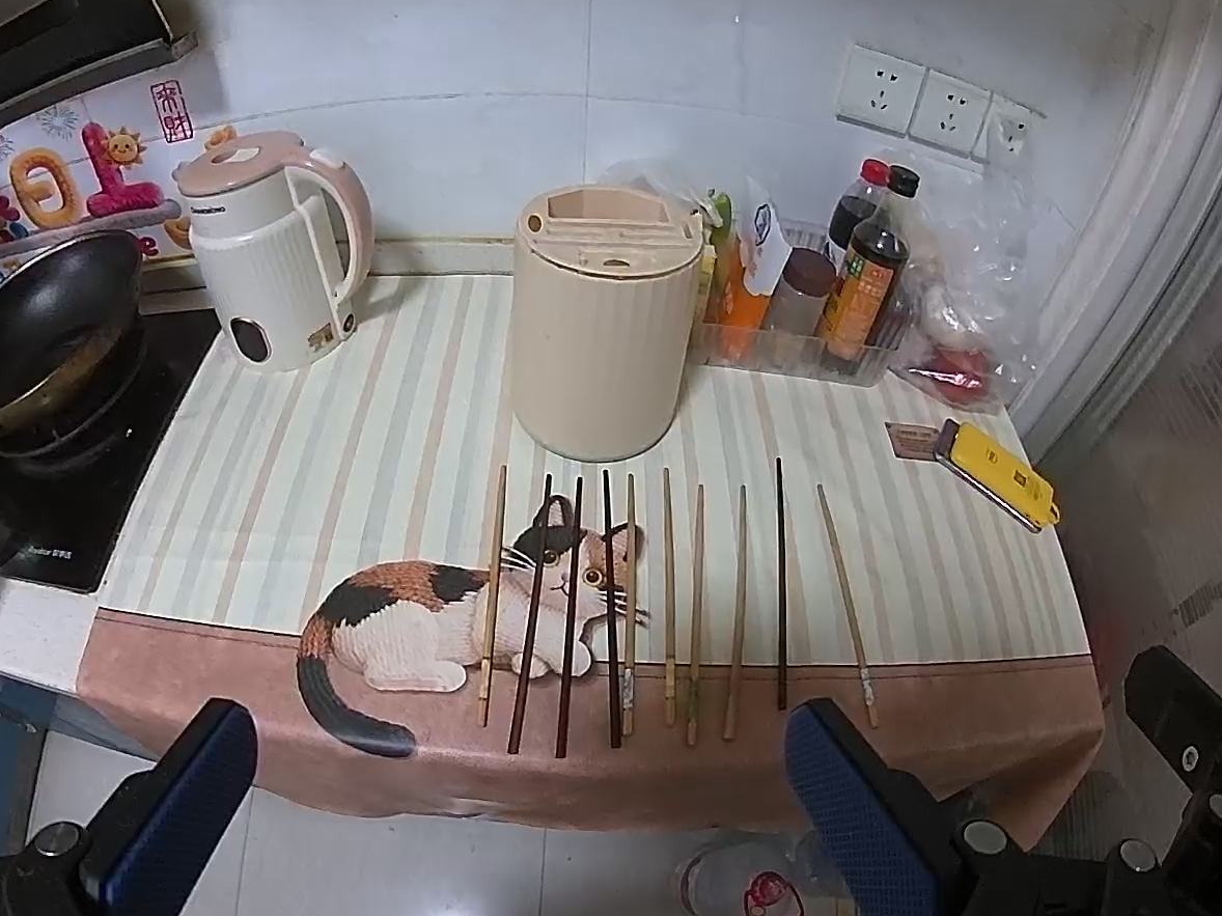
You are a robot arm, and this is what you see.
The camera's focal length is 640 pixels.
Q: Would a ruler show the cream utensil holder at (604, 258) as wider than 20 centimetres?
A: no
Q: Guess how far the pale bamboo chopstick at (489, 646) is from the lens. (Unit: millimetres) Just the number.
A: 453
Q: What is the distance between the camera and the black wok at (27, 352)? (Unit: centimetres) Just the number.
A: 57.4
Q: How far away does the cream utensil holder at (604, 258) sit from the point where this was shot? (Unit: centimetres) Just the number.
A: 40.6
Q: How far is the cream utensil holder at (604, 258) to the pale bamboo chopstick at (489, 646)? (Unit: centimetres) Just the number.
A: 28.5
